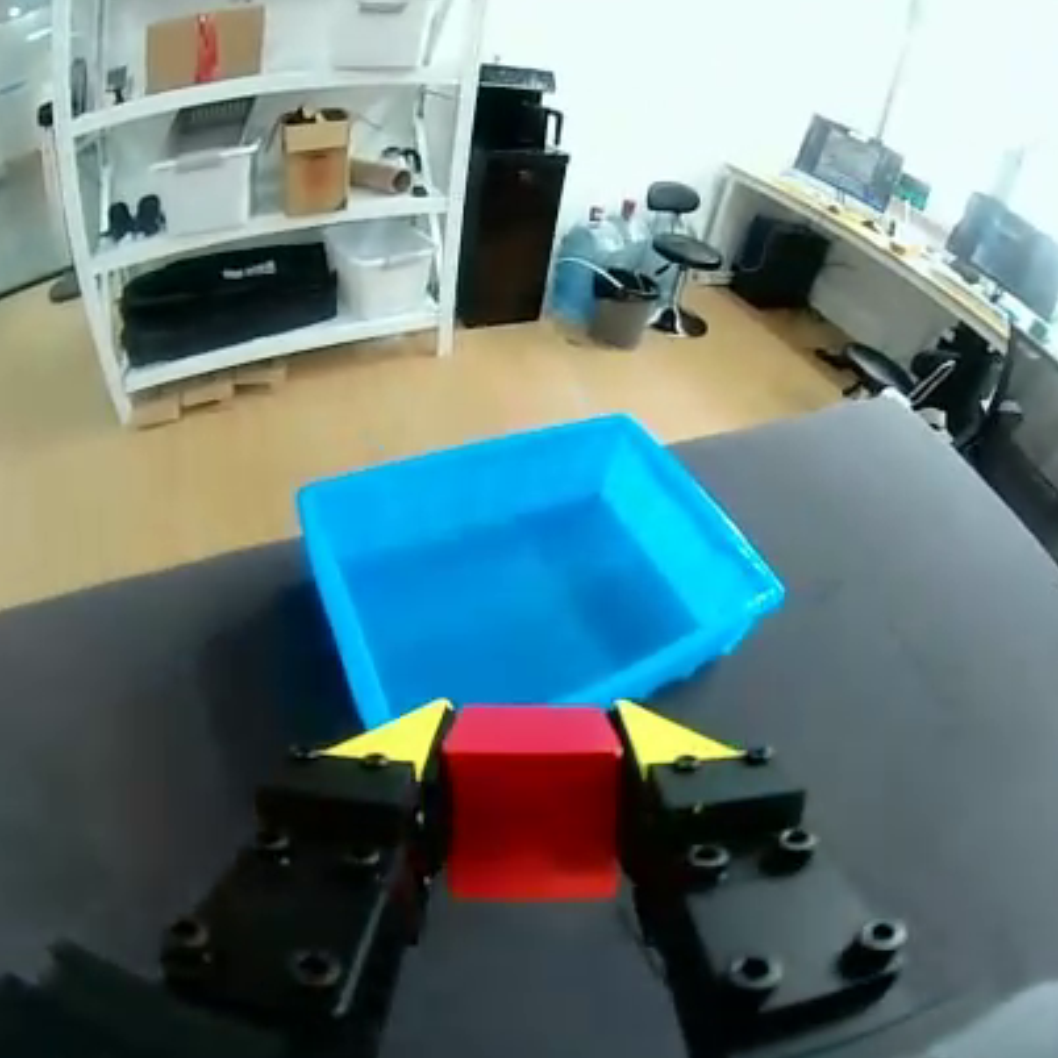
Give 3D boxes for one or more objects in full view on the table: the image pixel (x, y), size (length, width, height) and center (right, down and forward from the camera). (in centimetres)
- blue plastic bin: [580, 561]; [22.9, 17.4, 7.3]; [0.5, 3.4, 31.0] cm

